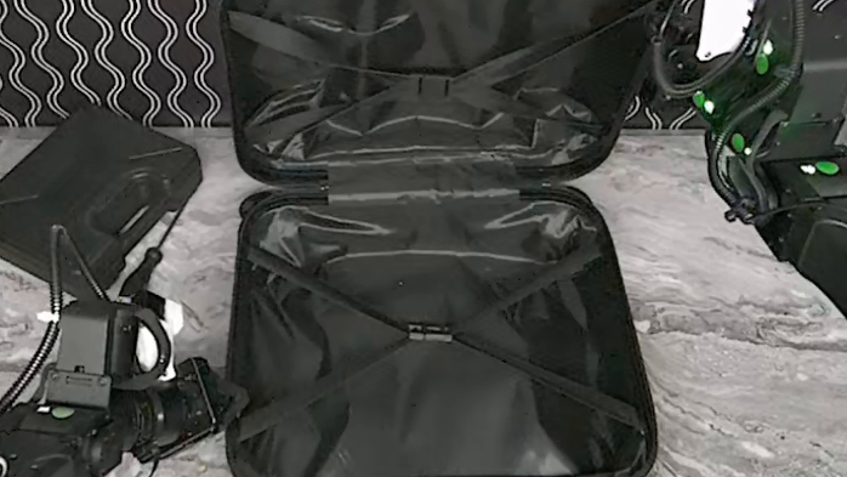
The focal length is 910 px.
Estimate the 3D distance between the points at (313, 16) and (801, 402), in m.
0.666
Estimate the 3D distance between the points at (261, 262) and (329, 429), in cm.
20.2
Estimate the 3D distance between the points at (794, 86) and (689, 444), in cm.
45.2
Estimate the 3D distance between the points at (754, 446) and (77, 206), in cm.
79.4
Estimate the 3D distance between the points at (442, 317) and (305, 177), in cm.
22.6
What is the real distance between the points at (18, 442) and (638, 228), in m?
0.789
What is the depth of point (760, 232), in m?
0.675
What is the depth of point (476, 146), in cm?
105.6
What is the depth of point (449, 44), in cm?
97.2
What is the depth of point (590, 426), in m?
0.939
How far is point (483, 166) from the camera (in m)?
1.060
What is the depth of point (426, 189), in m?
1.039
